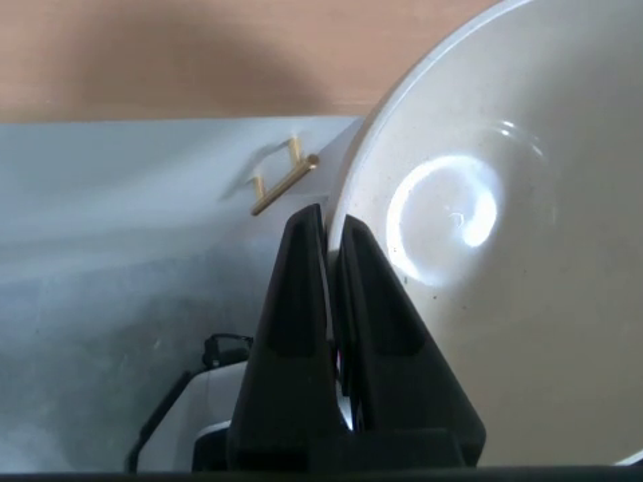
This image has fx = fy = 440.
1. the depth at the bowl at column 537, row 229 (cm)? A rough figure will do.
about 17 cm
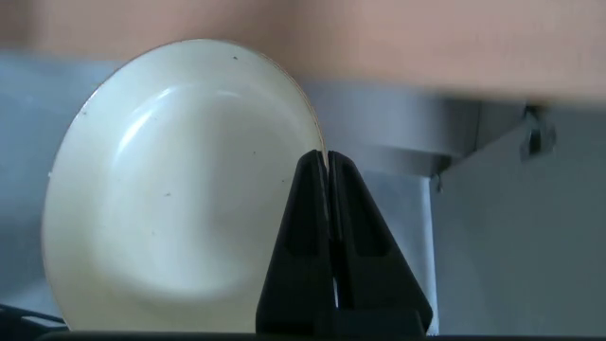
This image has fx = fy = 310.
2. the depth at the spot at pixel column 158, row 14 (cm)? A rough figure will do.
about 24 cm
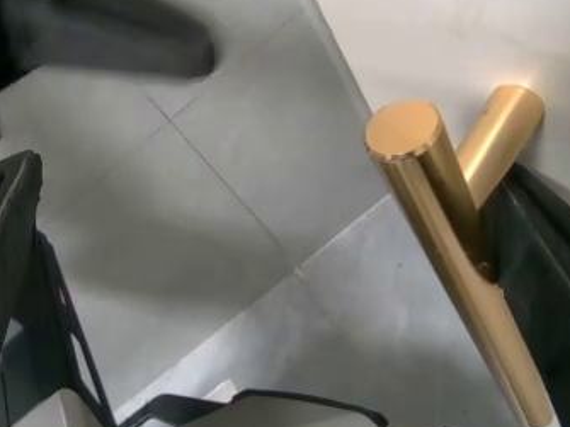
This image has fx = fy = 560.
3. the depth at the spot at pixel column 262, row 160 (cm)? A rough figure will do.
about 74 cm
